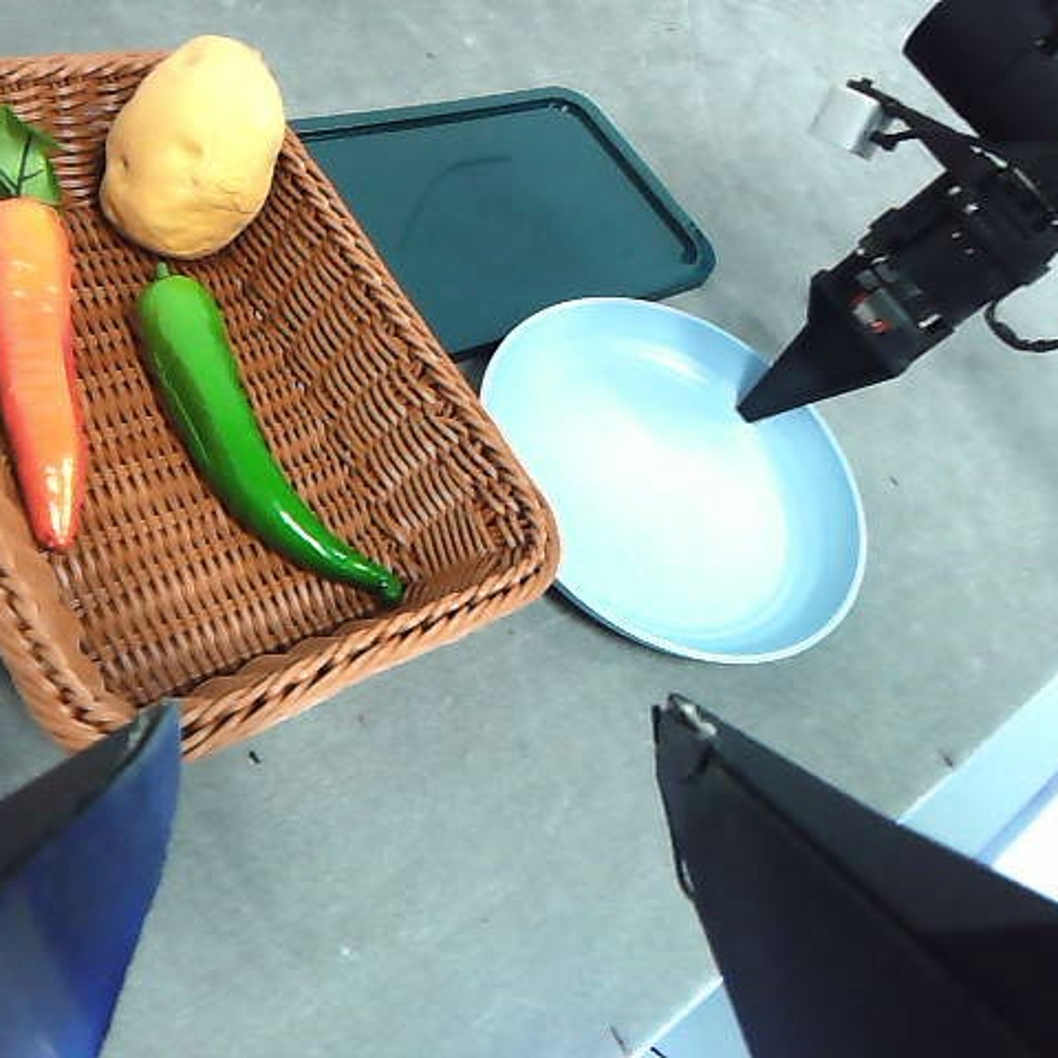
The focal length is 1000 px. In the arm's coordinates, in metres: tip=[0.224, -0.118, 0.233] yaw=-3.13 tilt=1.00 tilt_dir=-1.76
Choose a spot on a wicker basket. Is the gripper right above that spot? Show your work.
Wicker basket: at (340, 653)
Spot straight below the gripper: (210, 1026)
Error right in the picture: about 0.021 m
Error up in the picture: about 0.097 m
Picture right, in the arm's axes = (cos(yaw), sin(yaw)) = (cos(-3.13), sin(-3.13)) = (-1.000, -0.012)
Picture up, in the arm's axes = (-sin(yaw), cos(yaw)) = (0.012, -1.000)
Move = error right * picture right + error up * picture up = 0.021 * (-1.000, -0.012) + 0.097 * (0.012, -1.000) = (-0.020, -0.097) m
Goal = tip + move = (0.224, -0.118) + (-0.020, -0.097) = (0.204, -0.215) m
Distance to move = sqrt((-0.020)^2 + (-0.097)^2) = 0.099 m
Lined up (within 0.02 m)? 0.099 >= 0.02, so no
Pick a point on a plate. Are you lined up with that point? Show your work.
Plate: at (668, 483)
Spot straight below the gripper: (210, 1026)
Error right in the picture: about 0.192 m
Error up in the picture: about 0.247 m
Picture right, in the arm's axes = (cos(yaw), sin(yaw)) = (cos(-3.13), sin(-3.13)) = (-1.000, -0.012)
Picture up, in the arm's axes = (-sin(yaw), cos(yaw)) = (0.012, -1.000)
Move = error right * picture right + error up * picture up = 0.192 * (-1.000, -0.012) + 0.247 * (0.012, -1.000) = (-0.189, -0.249) m
Goal = tip + move = (0.224, -0.118) + (-0.189, -0.249) = (0.035, -0.367) m
Distance to move = sqrt((-0.189)^2 + (-0.249)^2) = 0.313 m
Lined up (within 0.02 m)? 0.313 >= 0.02, so no
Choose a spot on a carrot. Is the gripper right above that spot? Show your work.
Carrot: at (27, 333)
Spot straight below the gripper: (210, 1026)
Error right in the picture: about -0.098 m
Error up in the picture: about 0.214 m
Picture right, in the arm's axes = (cos(yaw), sin(yaw)) = (cos(-3.13), sin(-3.13)) = (-1.000, -0.012)
Picture up, in the arm's axes = (-sin(yaw), cos(yaw)) = (0.012, -1.000)
Move = error right * picture right + error up * picture up = -0.098 * (-1.000, -0.012) + 0.214 * (0.012, -1.000) = (0.101, -0.213) m
Goal = tip + move = (0.224, -0.118) + (0.101, -0.213) = (0.325, -0.331) m
Distance to move = sqrt(0.101^2 + (-0.213)^2) = 0.236 m
Lined up (within 0.02 m)? 0.236 >= 0.02, so no
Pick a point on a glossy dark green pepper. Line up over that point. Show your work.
Glossy dark green pepper: at (230, 433)
Spot straight below the gripper: (210, 1026)
Error right in the picture: about -0.022 m, after correcting for the viewing angle (in raw pixels, the point is right of the landing spot)
Error up in the picture: about 0.191 m
Picture right, in the arm's axes = (cos(yaw), sin(yaw)) = (cos(-3.13), sin(-3.13)) = (-1.000, -0.012)
Picture up, in the arm's axes = (-sin(yaw), cos(yaw)) = (0.012, -1.000)
Move = error right * picture right + error up * picture up = -0.022 * (-1.000, -0.012) + 0.191 * (0.012, -1.000) = (0.024, -0.191) m
Goal = tip + move = (0.224, -0.118) + (0.024, -0.191) = (0.248, -0.309) m
Distance to move = sqrt(0.024^2 + (-0.191)^2) = 0.193 m
Already lined up (within 0.02 m)? 0.193 >= 0.02, so no
